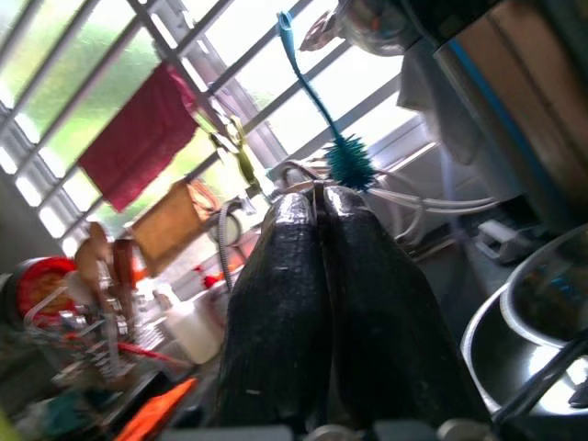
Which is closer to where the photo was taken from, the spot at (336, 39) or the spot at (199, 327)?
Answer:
spot at (336, 39)
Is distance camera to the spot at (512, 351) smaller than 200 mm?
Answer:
no
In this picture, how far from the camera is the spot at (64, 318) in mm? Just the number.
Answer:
732
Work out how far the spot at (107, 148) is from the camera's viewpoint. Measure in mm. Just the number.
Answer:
819
